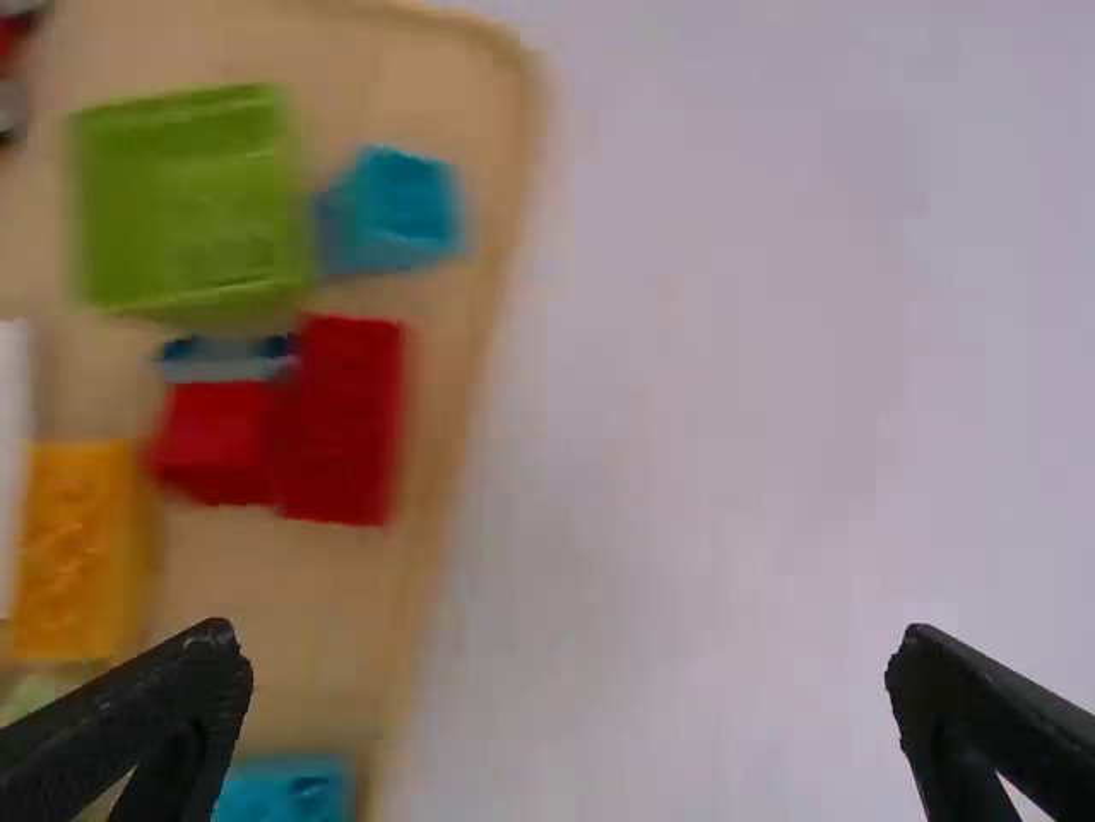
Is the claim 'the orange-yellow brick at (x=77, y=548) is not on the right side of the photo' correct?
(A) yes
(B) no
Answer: A
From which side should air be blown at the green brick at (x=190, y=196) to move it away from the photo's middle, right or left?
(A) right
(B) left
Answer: A
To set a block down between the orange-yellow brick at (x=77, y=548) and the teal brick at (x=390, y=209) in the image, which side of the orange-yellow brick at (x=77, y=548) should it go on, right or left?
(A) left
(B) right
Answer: B
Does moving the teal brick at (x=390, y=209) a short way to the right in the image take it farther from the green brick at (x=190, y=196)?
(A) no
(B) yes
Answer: B
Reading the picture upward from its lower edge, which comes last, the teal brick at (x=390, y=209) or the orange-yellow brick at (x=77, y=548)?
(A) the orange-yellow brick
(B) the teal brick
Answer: B
